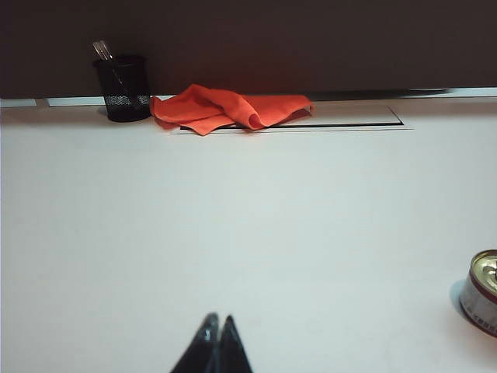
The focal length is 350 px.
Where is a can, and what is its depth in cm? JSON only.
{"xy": [478, 294], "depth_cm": 24.9}
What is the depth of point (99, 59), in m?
0.673
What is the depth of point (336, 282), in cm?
30.1
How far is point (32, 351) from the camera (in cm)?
25.6
